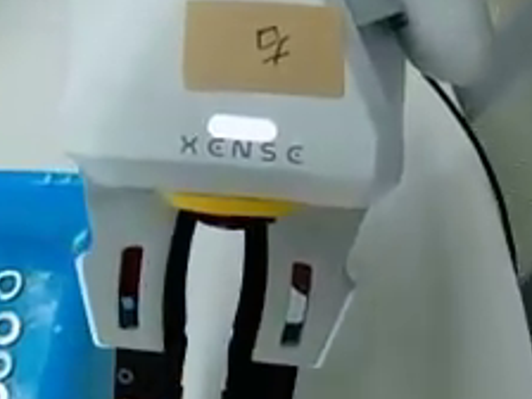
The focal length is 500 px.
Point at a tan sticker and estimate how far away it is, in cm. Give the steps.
Position in the image: (243, 48)
Edges: (183, 44), (345, 51)
Span in pixels = sqrt((345 - 183)**2 + (51 - 44)**2) = 162 px
Real span ~ 2.5 cm
Depth = focal length * real span / span in pixels = 500 * 2.5 / 162 = 7.7 cm
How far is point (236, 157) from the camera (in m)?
0.08
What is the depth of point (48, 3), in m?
0.45
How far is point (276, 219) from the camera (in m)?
0.15
